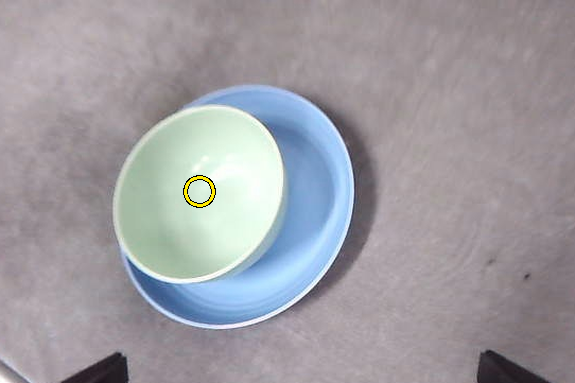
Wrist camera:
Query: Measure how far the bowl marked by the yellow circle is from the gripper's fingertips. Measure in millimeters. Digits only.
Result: 309
